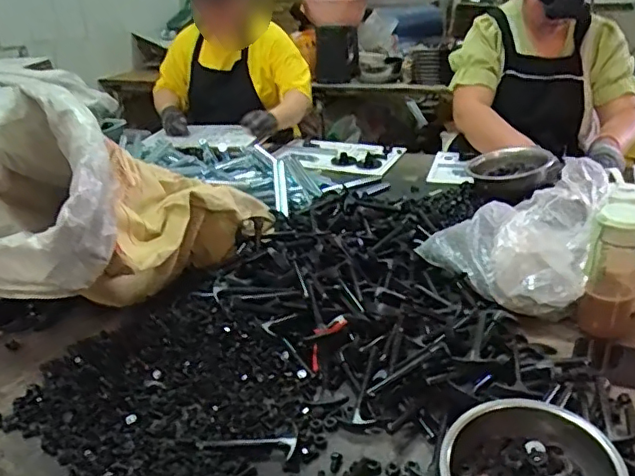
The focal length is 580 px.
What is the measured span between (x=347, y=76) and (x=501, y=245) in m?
2.108

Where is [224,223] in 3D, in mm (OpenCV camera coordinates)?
(-168, -26, 1057)

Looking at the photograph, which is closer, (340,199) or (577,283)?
(577,283)

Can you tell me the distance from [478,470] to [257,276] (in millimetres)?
496

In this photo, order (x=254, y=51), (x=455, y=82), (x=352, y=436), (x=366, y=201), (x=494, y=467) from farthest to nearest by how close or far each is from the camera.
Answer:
(x=254, y=51) > (x=455, y=82) > (x=366, y=201) > (x=352, y=436) > (x=494, y=467)

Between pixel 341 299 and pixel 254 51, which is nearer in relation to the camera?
pixel 341 299

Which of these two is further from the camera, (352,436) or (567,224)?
(567,224)

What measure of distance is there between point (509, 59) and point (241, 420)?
1260 millimetres

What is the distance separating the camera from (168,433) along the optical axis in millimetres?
726

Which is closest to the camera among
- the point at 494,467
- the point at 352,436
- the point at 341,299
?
the point at 494,467

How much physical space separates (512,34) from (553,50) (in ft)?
0.401

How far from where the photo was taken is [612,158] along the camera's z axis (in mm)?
1329

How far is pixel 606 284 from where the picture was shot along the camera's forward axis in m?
0.821

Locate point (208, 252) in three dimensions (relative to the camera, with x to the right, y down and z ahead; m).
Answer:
(-0.199, 0.027, 1.071)

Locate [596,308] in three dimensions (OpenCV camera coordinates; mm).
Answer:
(410, 104, 828)

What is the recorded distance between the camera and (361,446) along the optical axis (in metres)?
0.697

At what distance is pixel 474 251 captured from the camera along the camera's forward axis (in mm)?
960

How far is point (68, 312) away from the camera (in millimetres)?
973

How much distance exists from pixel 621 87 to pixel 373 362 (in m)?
1.194

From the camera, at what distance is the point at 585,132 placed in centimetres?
159.6

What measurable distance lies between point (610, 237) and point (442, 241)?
0.284m

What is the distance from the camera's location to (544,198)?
0.835 m

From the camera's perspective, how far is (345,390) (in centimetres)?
78.0
